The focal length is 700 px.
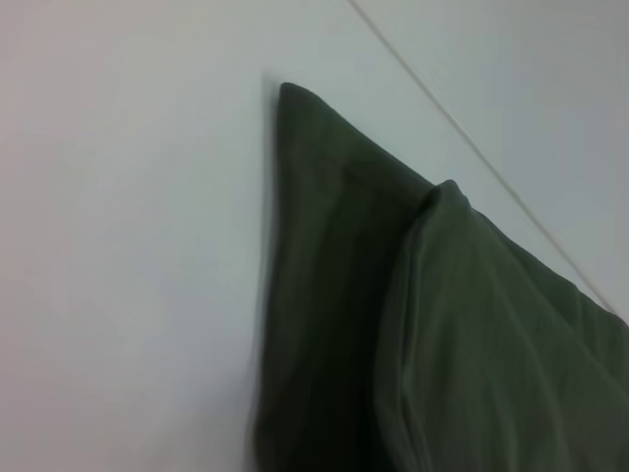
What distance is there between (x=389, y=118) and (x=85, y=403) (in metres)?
0.199

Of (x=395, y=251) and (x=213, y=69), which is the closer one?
(x=213, y=69)

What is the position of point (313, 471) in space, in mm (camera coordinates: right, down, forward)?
(0, 76, 225)

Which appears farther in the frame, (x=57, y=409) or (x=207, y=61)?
(x=207, y=61)

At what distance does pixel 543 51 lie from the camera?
496 mm

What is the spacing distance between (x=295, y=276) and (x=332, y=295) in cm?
1.9

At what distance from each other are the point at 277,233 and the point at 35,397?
0.336 ft

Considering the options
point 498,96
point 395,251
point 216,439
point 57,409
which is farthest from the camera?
point 498,96

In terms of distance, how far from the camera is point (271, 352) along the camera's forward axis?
22.5 cm

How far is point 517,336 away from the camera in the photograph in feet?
1.104

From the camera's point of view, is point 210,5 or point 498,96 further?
point 498,96

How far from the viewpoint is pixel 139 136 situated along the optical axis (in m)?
0.212

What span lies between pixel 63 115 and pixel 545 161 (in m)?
0.327

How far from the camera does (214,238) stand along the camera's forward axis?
0.222m

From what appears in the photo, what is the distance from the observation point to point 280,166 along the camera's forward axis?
0.837 feet

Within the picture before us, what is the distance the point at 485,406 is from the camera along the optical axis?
11.55 inches

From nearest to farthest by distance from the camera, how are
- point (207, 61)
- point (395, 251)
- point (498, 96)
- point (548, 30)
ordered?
point (207, 61) → point (395, 251) → point (498, 96) → point (548, 30)

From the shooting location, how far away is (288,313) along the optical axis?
23.5 cm

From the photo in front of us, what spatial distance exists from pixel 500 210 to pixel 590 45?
0.278 m

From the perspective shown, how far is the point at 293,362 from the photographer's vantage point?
0.756 feet

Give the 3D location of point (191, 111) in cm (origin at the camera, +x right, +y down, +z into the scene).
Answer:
(-4.0, -4.1, 23.1)

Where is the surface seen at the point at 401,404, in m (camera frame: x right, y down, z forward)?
(0.031, 0.060, 0.249)

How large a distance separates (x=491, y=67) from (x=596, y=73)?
0.194m
